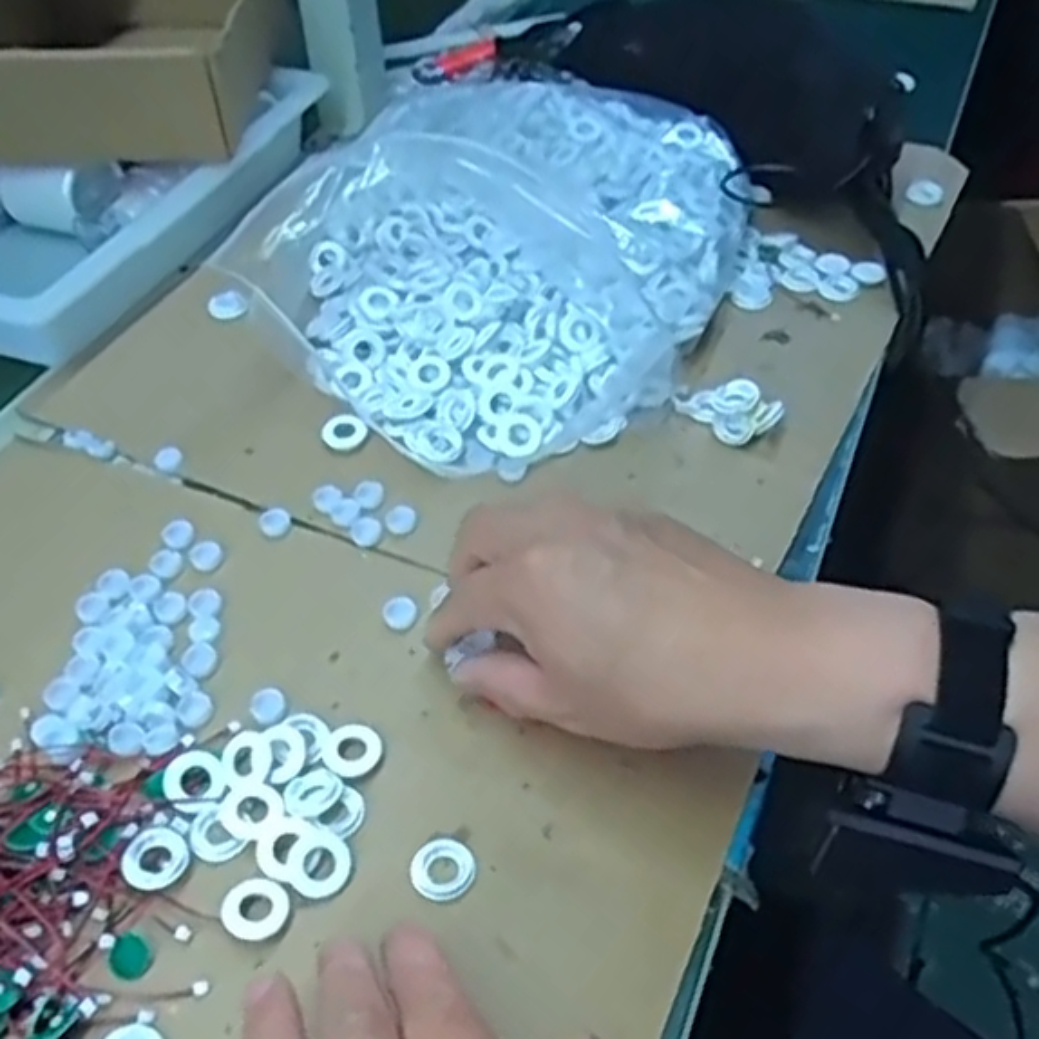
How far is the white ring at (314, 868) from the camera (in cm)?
39.6
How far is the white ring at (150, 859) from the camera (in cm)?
39.8
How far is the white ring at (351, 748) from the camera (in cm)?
43.1
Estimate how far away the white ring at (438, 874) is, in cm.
39.9
